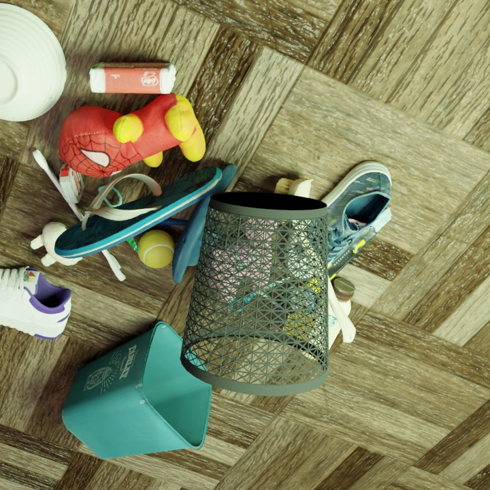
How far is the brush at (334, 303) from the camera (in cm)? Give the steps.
Edge pixels: (295, 179), (346, 343)
Real span across the view ≈ 26.4 cm
Span in the image = √((346 − 295)² + (343 − 179)²) = 172 px
Focal length ≈ 620 px
Depth = focal length × real span / span in the image = 620 × 26.4 / 172 = 95.2 cm
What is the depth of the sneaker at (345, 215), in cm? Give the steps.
Edge pixels: (280, 178), (339, 271)
Real span across the view ≈ 17.5 cm
Span in the image = √((339 − 280)² + (271 − 178)²) = 110 px
Depth = focal length × real span / span in the image = 620 × 17.5 / 110 = 98.6 cm
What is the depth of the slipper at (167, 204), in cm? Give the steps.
Edge pixels: (54, 250), (220, 178)
Real span across the view ≈ 27.3 cm
Span in the image = √((220 − 54)² + (250 − 178)²) = 181 px
Depth = focal length × real span / span in the image = 620 × 27.3 / 181 = 93.5 cm
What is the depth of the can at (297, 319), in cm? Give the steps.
Edge pixels: (310, 287), (297, 338)
Real span across the view ≈ 9.3 cm
Span in the image = √((310 − 297)² + (338 − 287)²) = 53 px
Depth = focal length × real span / span in the image = 620 × 9.3 / 53 = 108.8 cm
